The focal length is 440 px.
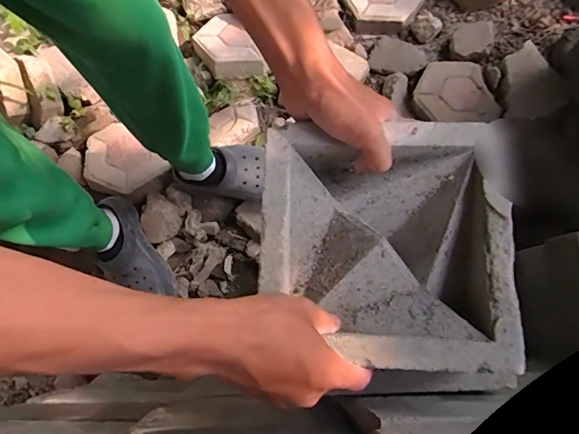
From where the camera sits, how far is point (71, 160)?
102.2 cm

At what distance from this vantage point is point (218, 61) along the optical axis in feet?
3.469

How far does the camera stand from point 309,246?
0.388m

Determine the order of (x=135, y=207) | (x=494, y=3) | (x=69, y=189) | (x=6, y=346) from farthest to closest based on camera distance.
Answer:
(x=494, y=3) > (x=135, y=207) > (x=69, y=189) > (x=6, y=346)

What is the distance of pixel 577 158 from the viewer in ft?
3.180

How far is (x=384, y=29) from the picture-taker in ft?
3.572

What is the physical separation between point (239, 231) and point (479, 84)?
65.1 centimetres

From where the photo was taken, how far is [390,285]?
37.2 cm

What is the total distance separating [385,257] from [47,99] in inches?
38.74

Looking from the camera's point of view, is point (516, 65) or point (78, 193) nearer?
point (78, 193)

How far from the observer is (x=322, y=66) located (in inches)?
13.20

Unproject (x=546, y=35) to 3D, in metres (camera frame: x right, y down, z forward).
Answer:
(0.640, -0.453, 1.093)

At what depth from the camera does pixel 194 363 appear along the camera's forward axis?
0.857 ft

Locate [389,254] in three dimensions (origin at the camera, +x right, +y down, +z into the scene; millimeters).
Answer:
(82, 31, 361)

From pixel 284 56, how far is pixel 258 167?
0.596 m

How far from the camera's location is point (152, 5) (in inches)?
20.03

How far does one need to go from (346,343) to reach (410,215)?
0.135 metres

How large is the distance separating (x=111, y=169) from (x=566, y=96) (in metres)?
1.043

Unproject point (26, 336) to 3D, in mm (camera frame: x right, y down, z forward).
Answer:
(-126, 58, 211)

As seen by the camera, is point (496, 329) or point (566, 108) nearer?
point (496, 329)

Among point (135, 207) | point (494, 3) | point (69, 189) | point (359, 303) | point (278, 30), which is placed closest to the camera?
point (278, 30)

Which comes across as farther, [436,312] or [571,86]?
[571,86]

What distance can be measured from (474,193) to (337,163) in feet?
0.394
